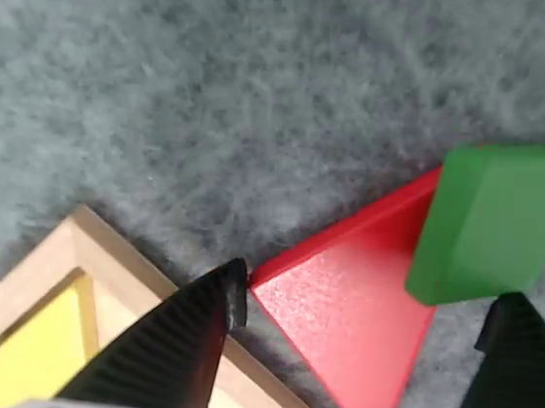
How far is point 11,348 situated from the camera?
0.14 m

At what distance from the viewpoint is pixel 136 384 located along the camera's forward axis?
3.26 inches

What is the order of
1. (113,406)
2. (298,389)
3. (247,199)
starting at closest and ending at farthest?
(113,406) < (247,199) < (298,389)

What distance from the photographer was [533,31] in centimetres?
9.6

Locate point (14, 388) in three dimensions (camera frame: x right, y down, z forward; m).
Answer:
(-0.084, 0.060, 0.143)

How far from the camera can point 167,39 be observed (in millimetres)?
103

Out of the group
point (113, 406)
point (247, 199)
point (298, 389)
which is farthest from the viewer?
point (298, 389)

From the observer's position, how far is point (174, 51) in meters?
0.10

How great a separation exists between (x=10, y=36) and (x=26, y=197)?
4.4 cm

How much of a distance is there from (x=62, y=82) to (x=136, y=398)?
7.7cm

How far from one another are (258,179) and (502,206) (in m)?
0.06

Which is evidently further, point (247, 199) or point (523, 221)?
point (247, 199)

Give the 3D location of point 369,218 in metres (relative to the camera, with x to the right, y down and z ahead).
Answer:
(0.023, 0.004, 0.108)

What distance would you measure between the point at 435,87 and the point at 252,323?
3.30 inches

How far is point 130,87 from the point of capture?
4.26 inches

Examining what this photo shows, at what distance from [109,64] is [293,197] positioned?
0.06 metres

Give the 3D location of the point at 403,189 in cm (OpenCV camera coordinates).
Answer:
(3.2, -0.4, 11.0)

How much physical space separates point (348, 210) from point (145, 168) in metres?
0.06

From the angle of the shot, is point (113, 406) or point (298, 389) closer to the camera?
point (113, 406)

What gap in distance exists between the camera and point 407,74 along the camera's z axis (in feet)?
0.33

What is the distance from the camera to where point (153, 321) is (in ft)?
0.32

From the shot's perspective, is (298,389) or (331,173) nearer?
(331,173)

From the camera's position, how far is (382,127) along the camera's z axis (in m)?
0.11
